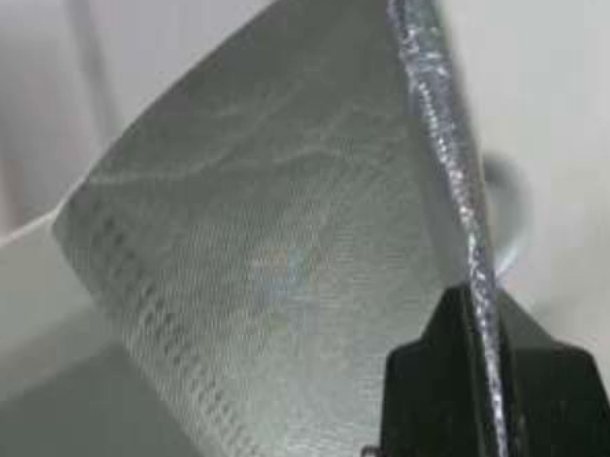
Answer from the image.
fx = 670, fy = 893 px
<question>Give me the range from the camera to pixel <285, 137>.</question>
<answer>approx. 18.3 cm</answer>
<question>What's the z-distance of pixel <166, 258> from the camera?</question>
<answer>approx. 19.2 cm</answer>
<question>Pixel <502, 73> vs pixel <226, 324>: how much deeper into the scene is the first?</question>
<answer>approx. 90.3 cm</answer>
<question>please estimate depth for pixel <562, 238></question>
<answer>approx. 104.4 cm</answer>
<question>Which is farther away in this picture, pixel <433, 87> or pixel <307, 294>?</question>
<answer>pixel <307, 294></answer>
<question>What is the distance between pixel <307, 294> and pixel <285, 137>, measured point to point?</question>
<answer>approx. 3.2 cm</answer>
